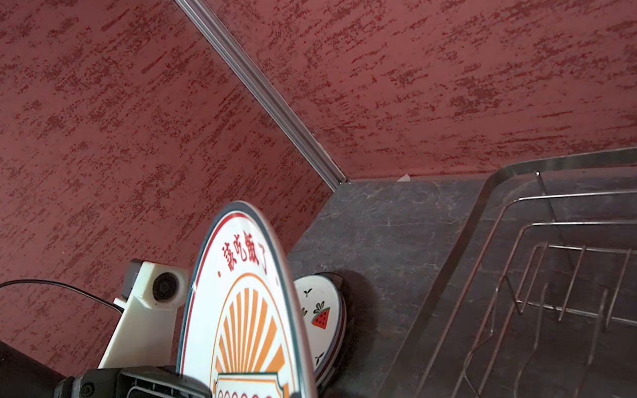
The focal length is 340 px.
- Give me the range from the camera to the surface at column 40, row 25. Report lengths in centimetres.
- 58 cm
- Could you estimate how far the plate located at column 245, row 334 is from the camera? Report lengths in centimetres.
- 15 cm
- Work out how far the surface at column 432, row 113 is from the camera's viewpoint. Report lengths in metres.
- 0.51 m
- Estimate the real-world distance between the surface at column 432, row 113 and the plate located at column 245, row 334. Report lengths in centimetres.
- 45 cm
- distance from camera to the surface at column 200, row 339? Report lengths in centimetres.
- 20 cm
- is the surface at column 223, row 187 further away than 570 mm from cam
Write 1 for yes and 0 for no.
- 1
